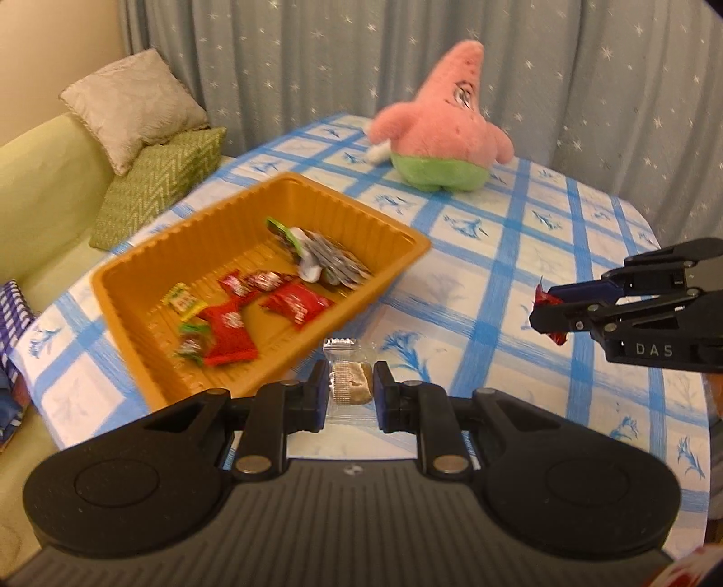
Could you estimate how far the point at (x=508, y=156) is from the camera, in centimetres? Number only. 50.2
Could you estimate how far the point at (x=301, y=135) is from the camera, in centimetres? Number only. 67.5
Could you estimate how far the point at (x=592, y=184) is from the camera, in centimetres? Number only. 65.8
